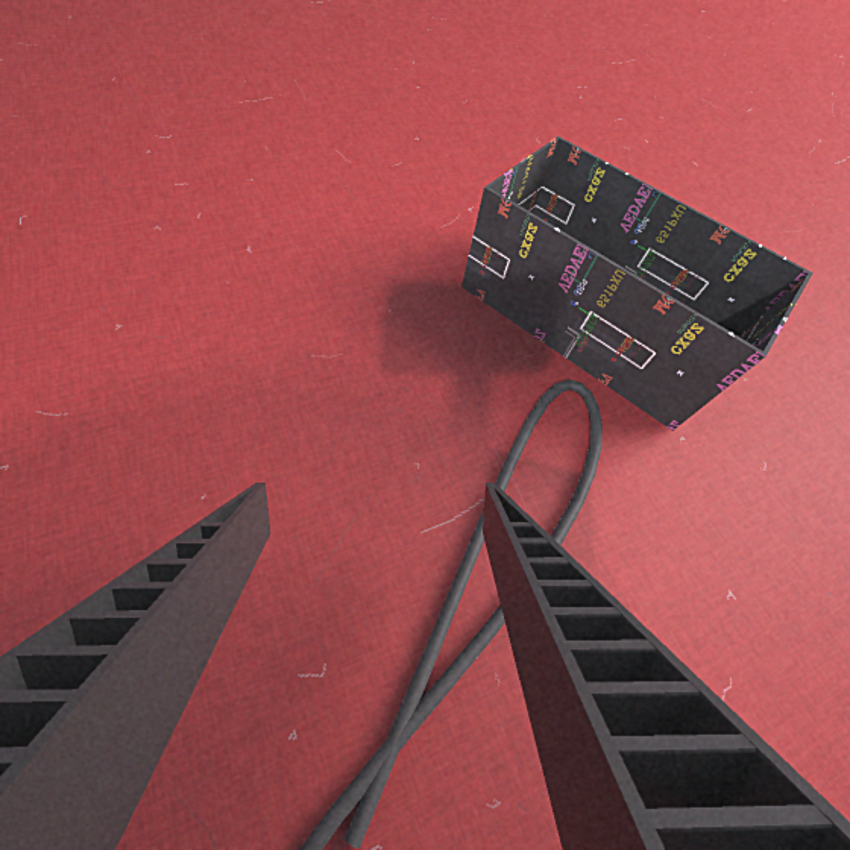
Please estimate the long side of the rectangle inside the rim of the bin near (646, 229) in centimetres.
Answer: 12.4 centimetres
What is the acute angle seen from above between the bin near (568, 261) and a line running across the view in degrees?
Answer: 41°
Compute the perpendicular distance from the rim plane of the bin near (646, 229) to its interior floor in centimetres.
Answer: 5.5 centimetres
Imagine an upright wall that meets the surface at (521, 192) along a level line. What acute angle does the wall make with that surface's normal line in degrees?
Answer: 90°
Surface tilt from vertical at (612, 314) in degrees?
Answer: 0°
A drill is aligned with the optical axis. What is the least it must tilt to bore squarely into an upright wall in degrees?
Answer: 61°
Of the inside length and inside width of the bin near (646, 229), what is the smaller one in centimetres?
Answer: 5.7 centimetres
